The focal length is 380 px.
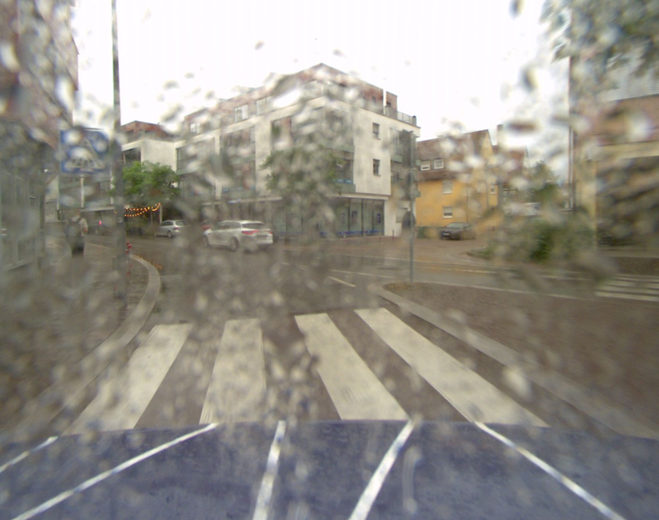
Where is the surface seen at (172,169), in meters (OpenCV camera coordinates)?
(-14.04, -8.01, 31.96)

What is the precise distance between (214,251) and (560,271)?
13.5 m

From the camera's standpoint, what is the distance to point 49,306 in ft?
22.4

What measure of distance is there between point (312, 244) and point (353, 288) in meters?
15.2

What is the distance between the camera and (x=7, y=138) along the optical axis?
22.7 feet

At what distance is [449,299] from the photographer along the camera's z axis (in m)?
7.52

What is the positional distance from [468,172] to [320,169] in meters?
24.4

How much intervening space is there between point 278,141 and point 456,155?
2139 cm

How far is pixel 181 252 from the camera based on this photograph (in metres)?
17.6

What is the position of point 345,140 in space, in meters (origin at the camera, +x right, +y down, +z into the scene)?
(0.96, -8.80, 27.84)

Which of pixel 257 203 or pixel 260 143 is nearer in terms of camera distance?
pixel 260 143

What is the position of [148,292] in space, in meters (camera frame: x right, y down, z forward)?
(-4.15, 0.73, 8.32)

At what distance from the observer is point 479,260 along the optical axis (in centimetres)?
1429

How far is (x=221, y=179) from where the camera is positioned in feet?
110

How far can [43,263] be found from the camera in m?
10.8

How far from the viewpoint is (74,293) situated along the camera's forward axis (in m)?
7.93

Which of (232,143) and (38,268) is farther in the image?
(232,143)

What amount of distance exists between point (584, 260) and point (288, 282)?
925 centimetres

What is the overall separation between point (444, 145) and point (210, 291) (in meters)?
44.1

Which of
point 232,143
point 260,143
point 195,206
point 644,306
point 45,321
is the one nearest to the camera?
point 45,321

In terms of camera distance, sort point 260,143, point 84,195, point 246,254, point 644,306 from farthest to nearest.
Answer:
1. point 84,195
2. point 260,143
3. point 246,254
4. point 644,306

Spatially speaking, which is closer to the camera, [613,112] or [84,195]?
[613,112]

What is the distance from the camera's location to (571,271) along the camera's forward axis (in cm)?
1206
